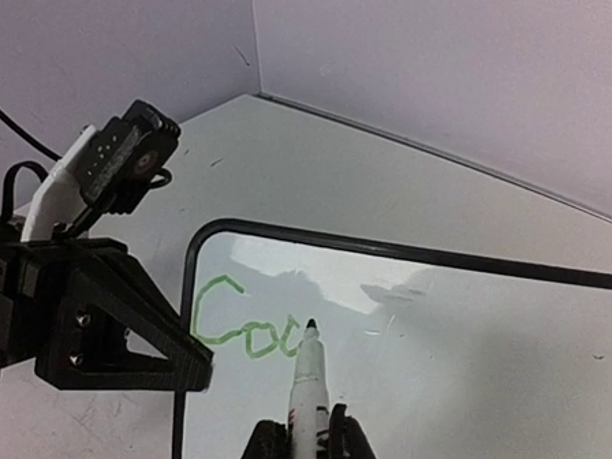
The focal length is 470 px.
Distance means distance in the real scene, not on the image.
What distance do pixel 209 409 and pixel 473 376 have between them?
0.115 meters

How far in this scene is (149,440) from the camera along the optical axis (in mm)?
314

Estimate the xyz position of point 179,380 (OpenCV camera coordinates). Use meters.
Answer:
(-0.057, 0.069, 0.201)

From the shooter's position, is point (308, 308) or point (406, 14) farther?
point (406, 14)

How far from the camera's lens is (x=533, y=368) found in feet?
0.523

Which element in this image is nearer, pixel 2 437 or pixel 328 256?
pixel 328 256

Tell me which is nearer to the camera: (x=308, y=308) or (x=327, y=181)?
(x=308, y=308)

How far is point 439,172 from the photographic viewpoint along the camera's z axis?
576 millimetres

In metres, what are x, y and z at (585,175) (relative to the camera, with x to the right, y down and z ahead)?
(0.348, -0.063, 0.514)

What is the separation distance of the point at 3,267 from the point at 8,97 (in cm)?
47.8

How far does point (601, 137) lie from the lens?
18.68 inches

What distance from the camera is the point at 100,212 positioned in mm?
214

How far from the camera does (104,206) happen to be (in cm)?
20.3

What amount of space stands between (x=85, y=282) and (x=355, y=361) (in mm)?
121

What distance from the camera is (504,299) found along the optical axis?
0.529 ft

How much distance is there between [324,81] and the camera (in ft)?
2.457

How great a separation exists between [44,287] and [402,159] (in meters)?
0.502

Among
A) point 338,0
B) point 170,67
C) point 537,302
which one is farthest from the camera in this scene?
point 170,67

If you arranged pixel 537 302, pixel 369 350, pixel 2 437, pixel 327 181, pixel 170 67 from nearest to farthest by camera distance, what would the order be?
1. pixel 537 302
2. pixel 369 350
3. pixel 2 437
4. pixel 327 181
5. pixel 170 67

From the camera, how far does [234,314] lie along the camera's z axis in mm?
197

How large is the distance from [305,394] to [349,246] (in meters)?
0.083

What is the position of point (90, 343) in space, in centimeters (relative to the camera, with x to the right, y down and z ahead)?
(-10.3, 5.6, 20.7)

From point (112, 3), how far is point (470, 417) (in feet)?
2.192
